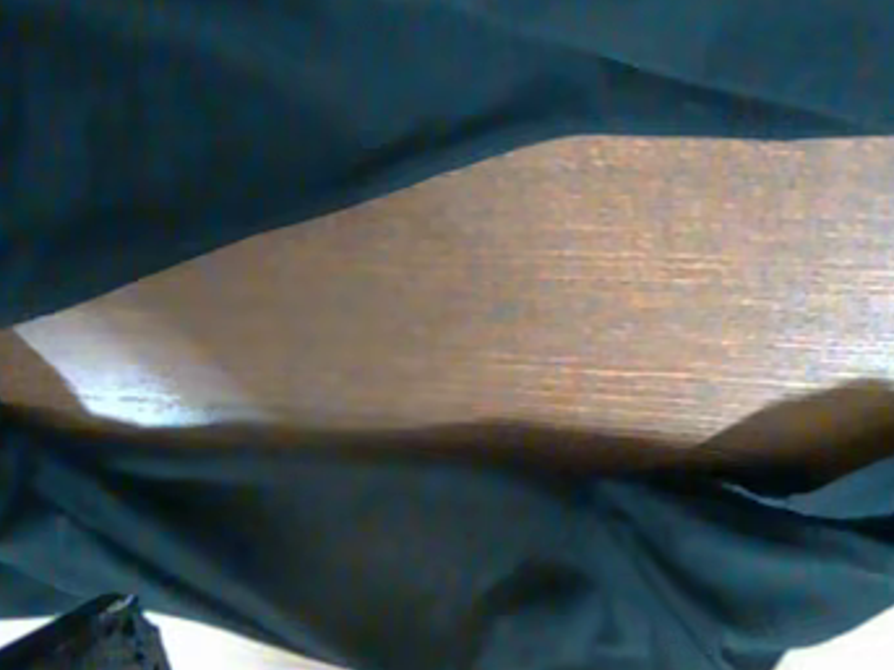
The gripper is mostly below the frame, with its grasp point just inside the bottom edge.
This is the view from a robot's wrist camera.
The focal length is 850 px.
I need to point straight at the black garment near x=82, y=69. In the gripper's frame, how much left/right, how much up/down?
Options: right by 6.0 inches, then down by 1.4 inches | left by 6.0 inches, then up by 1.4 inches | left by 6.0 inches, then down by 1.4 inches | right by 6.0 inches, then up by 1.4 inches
left by 6.0 inches, then up by 1.4 inches
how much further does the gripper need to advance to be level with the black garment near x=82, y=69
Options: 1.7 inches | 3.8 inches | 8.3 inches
8.3 inches
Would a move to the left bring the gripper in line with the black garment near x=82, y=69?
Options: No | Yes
Yes
